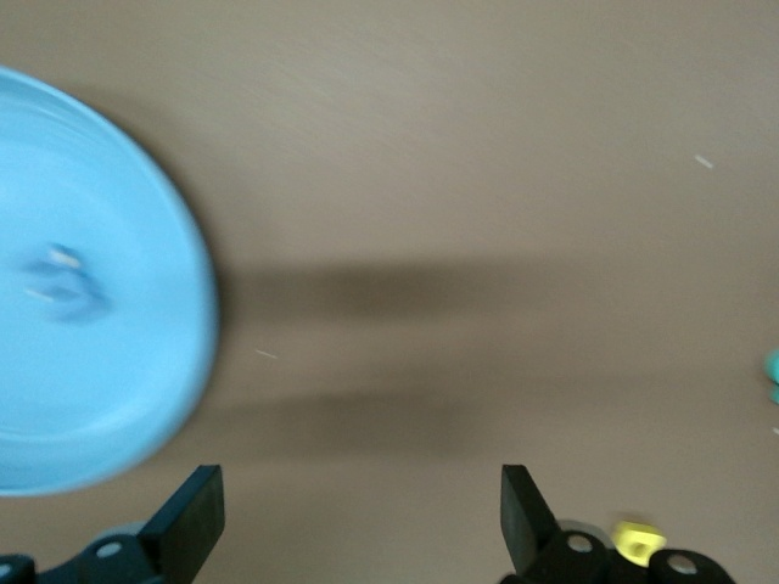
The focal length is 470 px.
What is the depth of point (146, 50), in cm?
21.4
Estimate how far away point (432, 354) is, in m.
0.254
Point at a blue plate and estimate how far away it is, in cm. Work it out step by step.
Location: (84, 330)
Endpoints: (108, 122), (108, 476)
Span in pixels = 476 - 122 = 354 px
Actual span: about 16.7 cm
Distance = focal length * actual span / span in pixels = 470 * 16.7 / 354 = 22.2 cm
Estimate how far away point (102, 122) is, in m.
0.198
